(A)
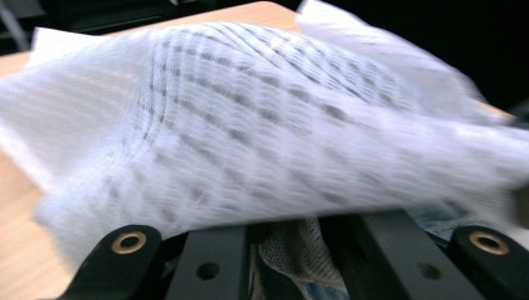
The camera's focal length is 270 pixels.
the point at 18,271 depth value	16.3 centimetres
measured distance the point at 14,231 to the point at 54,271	4.3 centimetres
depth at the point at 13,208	19.0 centimetres
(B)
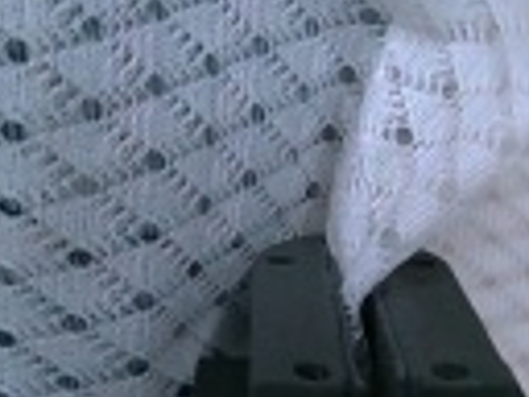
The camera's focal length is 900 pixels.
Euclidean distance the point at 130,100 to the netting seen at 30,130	1.8 centimetres
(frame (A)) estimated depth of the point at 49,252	17.3 centimetres
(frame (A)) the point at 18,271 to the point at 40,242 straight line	1.9 centimetres
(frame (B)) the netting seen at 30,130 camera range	9.2 centimetres
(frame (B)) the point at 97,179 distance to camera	10.8 centimetres
